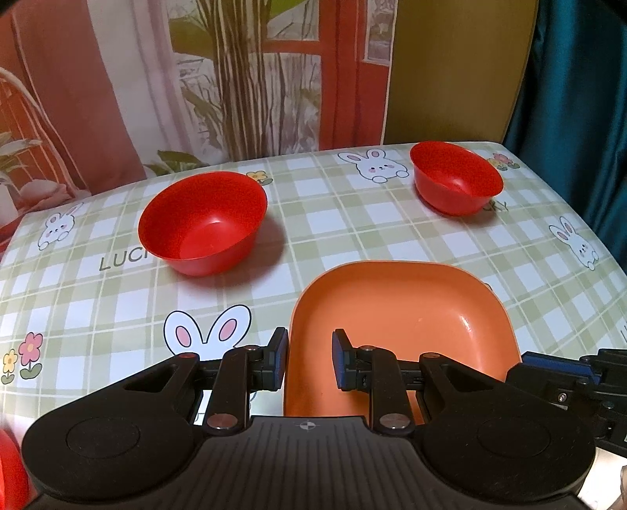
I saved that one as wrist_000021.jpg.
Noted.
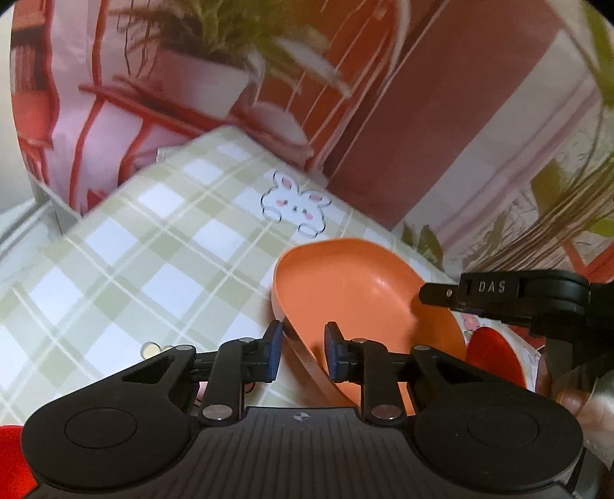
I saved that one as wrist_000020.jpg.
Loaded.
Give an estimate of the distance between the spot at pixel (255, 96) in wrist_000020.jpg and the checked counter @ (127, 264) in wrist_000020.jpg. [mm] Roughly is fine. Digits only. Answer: 255
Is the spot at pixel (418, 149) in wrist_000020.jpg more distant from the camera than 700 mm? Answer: No.
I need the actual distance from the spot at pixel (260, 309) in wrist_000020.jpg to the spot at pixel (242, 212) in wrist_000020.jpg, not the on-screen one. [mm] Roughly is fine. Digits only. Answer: 99
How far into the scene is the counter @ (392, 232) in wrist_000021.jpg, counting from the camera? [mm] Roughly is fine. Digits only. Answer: 286
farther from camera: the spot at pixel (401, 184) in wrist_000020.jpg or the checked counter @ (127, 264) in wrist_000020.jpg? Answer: spot at pixel (401, 184) in wrist_000020.jpg
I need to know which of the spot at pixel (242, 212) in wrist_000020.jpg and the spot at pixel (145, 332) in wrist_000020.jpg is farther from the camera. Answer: spot at pixel (242, 212) in wrist_000020.jpg
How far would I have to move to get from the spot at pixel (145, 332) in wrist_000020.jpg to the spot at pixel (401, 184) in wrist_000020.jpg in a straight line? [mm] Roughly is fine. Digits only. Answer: 325
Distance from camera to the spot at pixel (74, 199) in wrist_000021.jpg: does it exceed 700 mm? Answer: No.
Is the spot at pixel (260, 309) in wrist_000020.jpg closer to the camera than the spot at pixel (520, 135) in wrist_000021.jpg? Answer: Yes.
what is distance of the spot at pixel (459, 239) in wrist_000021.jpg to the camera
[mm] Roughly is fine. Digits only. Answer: 283
